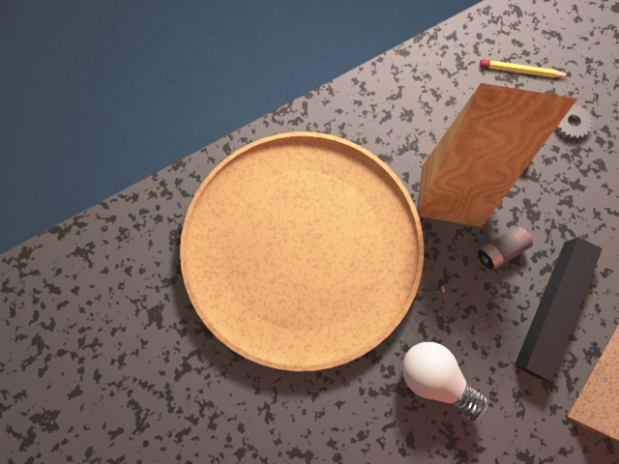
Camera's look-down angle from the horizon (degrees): 77
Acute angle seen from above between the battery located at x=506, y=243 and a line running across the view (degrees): 29
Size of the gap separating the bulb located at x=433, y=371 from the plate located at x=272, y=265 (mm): 24
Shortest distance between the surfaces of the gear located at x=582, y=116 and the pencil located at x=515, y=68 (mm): 40
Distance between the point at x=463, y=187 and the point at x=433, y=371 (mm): 180
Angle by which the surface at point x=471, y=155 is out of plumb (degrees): 20
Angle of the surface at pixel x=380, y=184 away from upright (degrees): 67
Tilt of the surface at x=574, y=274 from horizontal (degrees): 0
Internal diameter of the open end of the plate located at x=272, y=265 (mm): 245
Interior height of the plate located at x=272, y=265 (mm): 18
